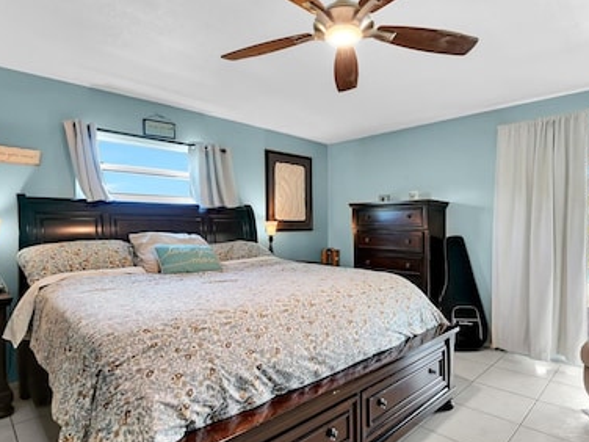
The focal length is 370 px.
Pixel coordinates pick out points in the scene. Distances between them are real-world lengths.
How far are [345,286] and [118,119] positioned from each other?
2.71 metres

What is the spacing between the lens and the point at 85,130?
3.30 metres

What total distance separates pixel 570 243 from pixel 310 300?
2794 mm

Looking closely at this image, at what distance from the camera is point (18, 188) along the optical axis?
10.0 feet

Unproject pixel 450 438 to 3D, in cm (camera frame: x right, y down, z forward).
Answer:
(96, 132, 219)

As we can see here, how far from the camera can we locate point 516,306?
3623 mm

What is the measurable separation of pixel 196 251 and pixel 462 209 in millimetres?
2929

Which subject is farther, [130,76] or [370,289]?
[130,76]

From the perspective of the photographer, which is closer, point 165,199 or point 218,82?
point 218,82

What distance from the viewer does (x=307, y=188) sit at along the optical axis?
17.3 ft

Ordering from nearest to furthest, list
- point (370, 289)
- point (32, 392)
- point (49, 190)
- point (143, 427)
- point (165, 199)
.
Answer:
1. point (143, 427)
2. point (370, 289)
3. point (32, 392)
4. point (49, 190)
5. point (165, 199)

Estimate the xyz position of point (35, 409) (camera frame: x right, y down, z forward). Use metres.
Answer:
(-1.79, 1.32, 2.62)

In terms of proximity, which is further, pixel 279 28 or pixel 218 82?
pixel 218 82

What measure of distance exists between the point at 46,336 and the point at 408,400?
206 centimetres

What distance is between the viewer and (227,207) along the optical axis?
4.22 metres

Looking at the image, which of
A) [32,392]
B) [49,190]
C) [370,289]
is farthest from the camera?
[49,190]

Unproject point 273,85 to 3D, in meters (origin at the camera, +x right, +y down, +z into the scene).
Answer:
(-0.17, -1.18, 3.33)

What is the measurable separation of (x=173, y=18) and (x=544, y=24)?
2.25m

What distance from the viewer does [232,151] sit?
4.40 m

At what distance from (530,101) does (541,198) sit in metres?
0.98

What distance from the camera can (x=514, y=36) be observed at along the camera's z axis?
95.5 inches

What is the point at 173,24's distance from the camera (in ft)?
7.71

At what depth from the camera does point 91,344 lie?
56.1 inches
